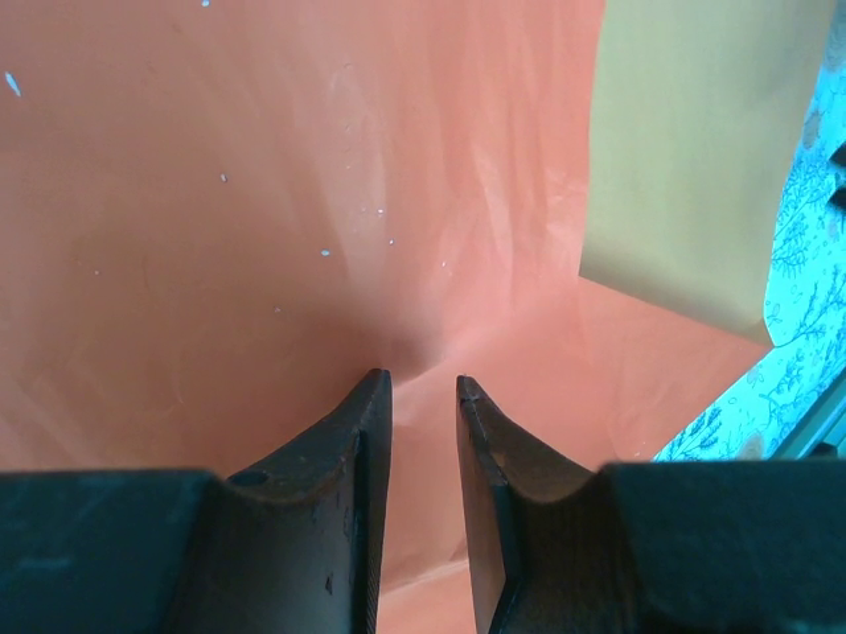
left shift needed to align gripper with the paper at (265, 197)?
Yes.
